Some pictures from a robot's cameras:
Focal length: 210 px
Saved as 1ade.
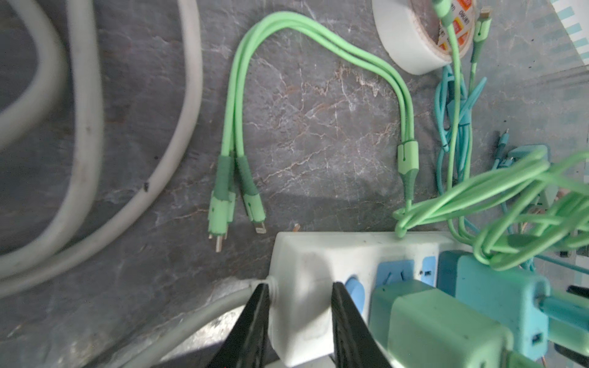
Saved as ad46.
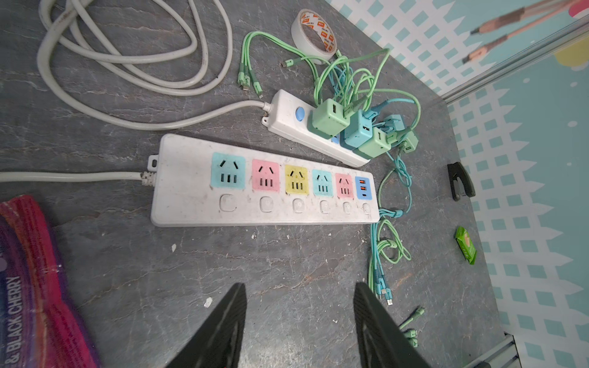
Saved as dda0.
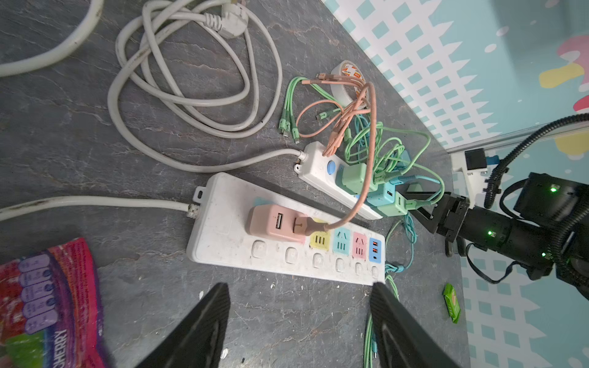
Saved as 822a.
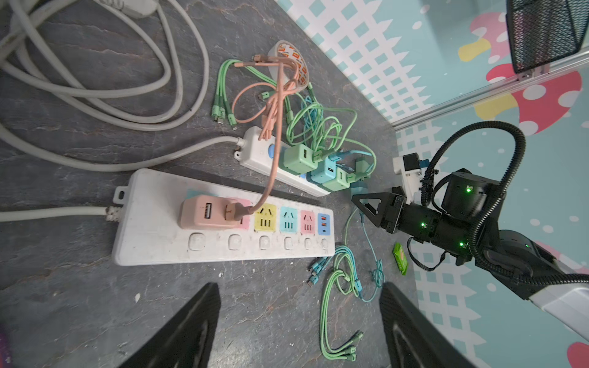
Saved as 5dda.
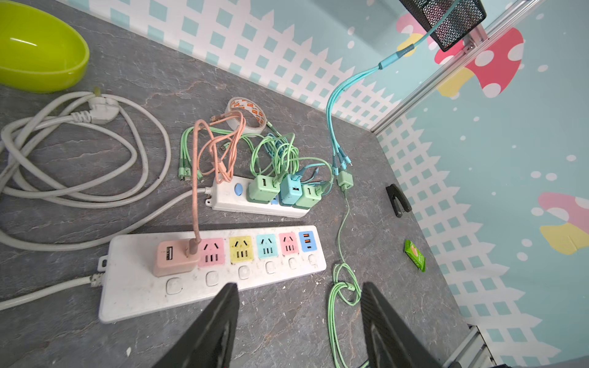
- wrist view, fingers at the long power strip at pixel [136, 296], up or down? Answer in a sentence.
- In the wrist camera frame, the gripper points at the long power strip at pixel [136, 296] by going down.
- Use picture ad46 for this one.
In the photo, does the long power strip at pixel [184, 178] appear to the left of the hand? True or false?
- True
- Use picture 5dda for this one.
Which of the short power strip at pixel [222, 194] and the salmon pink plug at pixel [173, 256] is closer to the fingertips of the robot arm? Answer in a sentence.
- For the short power strip at pixel [222, 194] versus the salmon pink plug at pixel [173, 256], the item nearer the tool tip is the salmon pink plug.
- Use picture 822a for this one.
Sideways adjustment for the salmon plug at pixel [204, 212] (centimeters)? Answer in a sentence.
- Measured sideways from the fingers, the position of the salmon plug at pixel [204, 212] is 7.8 cm to the left.
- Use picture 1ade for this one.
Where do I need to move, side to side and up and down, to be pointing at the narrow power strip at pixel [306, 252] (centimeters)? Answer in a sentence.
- Lining up the fingers on the narrow power strip at pixel [306, 252] means moving them 0.4 cm to the right and 1.8 cm up.
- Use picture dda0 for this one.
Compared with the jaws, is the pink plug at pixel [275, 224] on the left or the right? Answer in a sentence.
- To grasp the pink plug at pixel [275, 224], the jaws have to slide left.
